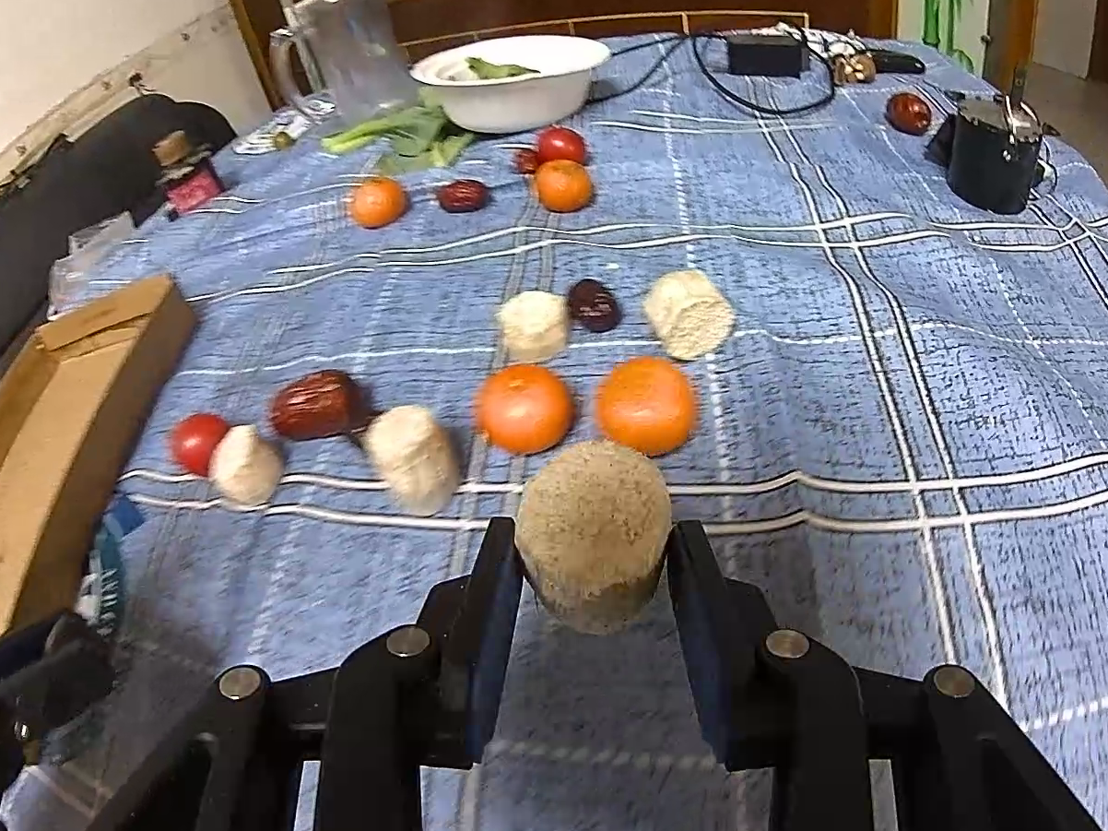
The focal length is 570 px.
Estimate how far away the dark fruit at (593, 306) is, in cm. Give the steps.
True size ≈ 2.5 cm
Edges: (572, 285), (613, 327)
Size in pixels = sqrt((613 - 572)^2 + (327 - 285)^2) = 59 px
Distance from the camera = focal length * true size / size in pixels = 570 * 2.5 / 59 = 24.2 cm
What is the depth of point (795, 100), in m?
0.39
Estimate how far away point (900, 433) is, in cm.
18.1
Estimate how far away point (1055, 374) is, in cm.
17.7
